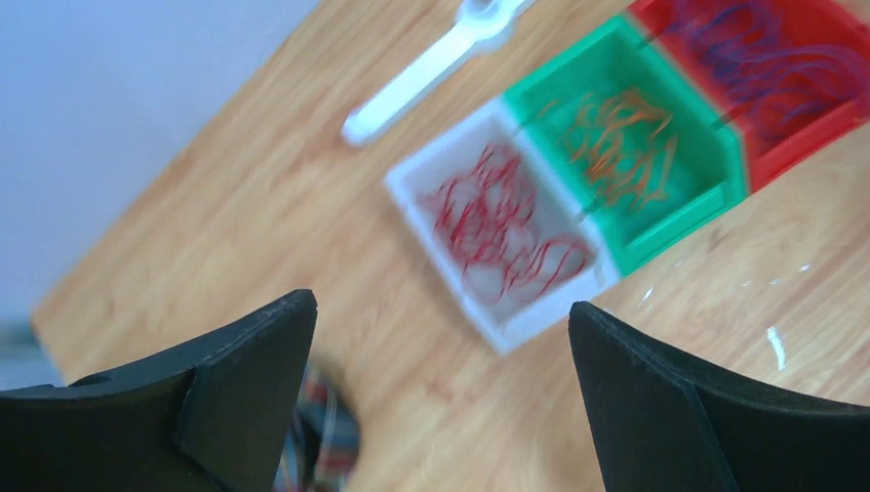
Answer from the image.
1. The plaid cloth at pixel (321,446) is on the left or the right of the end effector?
left
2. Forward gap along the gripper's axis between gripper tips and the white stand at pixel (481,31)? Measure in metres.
0.371m
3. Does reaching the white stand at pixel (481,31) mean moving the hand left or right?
right
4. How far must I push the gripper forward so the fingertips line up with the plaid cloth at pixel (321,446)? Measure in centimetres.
3.4cm
